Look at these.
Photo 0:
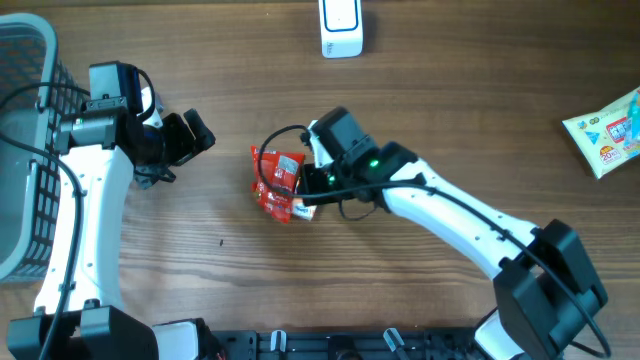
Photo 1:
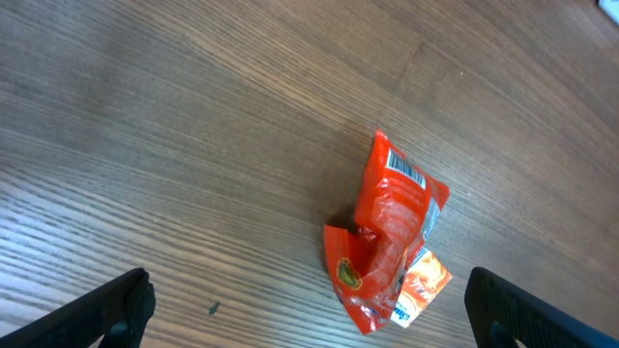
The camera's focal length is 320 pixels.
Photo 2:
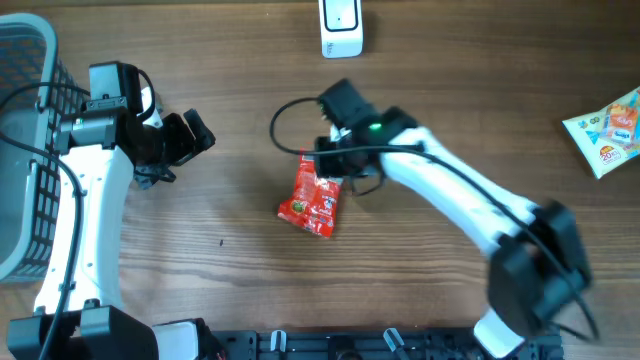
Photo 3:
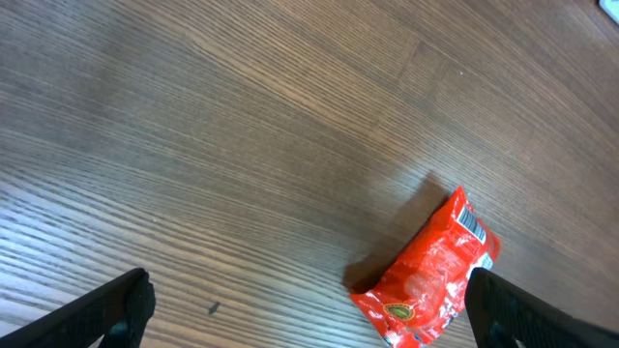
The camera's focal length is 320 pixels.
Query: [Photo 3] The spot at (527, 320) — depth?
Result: 6.8 centimetres
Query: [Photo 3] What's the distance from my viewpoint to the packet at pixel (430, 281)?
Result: 29.2 centimetres
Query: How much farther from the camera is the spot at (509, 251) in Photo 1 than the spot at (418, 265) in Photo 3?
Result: 6.6 centimetres
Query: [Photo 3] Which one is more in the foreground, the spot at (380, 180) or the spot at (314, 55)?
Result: the spot at (314, 55)
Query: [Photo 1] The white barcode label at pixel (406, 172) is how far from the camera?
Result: 25.1 centimetres
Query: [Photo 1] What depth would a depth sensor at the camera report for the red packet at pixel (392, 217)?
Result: 24.0 centimetres
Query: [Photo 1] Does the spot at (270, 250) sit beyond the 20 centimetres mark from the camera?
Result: yes
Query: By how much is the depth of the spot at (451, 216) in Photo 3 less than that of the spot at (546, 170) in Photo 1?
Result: 5.4 centimetres
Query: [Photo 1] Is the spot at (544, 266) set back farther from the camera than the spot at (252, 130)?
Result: yes
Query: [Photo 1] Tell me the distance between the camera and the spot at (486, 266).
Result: 35.2 centimetres
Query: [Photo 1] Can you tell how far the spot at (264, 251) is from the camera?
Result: 27.1 centimetres
